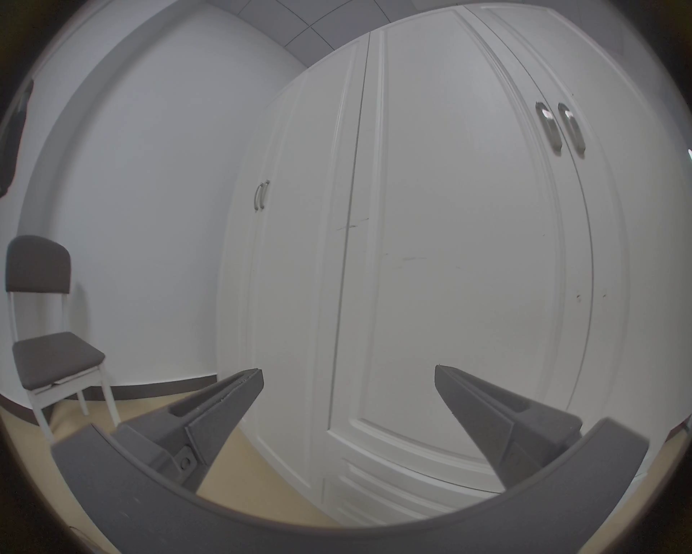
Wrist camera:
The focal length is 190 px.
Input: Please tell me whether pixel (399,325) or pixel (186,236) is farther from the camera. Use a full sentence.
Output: Of the two, pixel (399,325) and pixel (186,236), the farther is pixel (186,236).
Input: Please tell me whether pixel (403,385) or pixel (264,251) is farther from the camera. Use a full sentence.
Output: Of the two, pixel (403,385) and pixel (264,251), the farther is pixel (264,251).
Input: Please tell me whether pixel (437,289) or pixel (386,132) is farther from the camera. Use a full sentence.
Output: Of the two, pixel (437,289) and pixel (386,132), the farther is pixel (386,132).
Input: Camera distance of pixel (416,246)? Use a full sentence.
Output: Looking through the camera, pixel (416,246) is about 27.2 cm away.
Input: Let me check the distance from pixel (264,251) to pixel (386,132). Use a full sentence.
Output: The segment joining pixel (264,251) and pixel (386,132) has a length of 45.9 cm.
